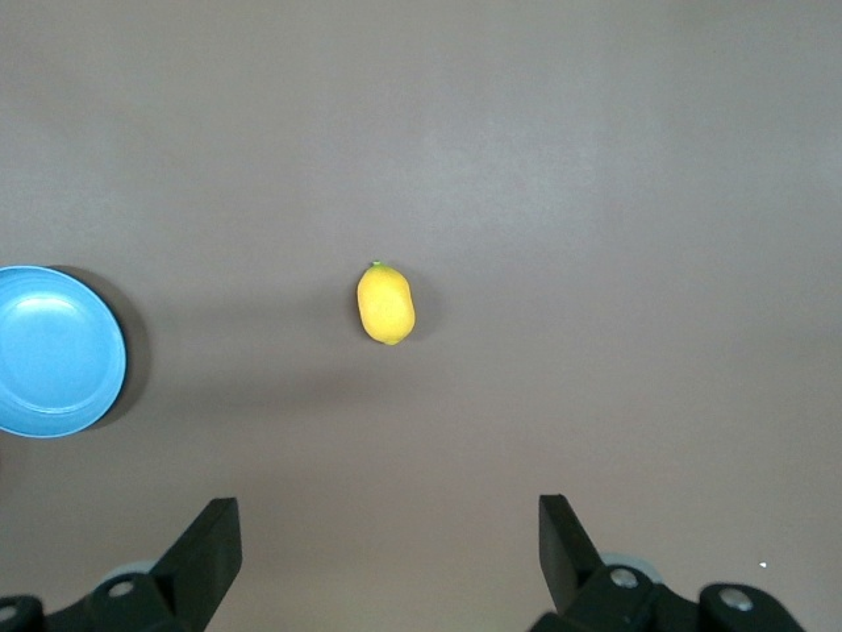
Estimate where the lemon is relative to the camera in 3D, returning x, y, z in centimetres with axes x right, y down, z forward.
(-3.9, -0.6, 54.4)

